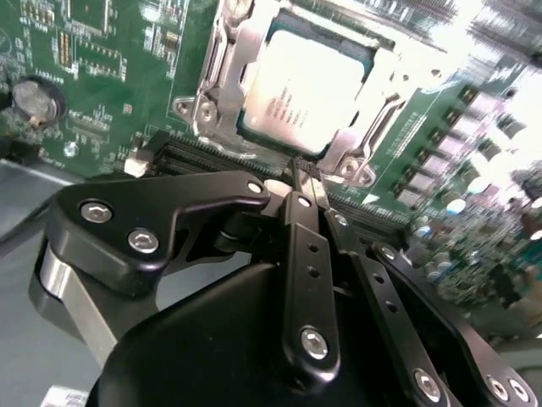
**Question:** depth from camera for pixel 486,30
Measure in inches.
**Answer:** about 4.7 in

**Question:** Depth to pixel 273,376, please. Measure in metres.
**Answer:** about 0.061 m

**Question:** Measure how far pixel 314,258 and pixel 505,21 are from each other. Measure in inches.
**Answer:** about 4.4 in

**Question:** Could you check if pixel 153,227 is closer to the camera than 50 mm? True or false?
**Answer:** false

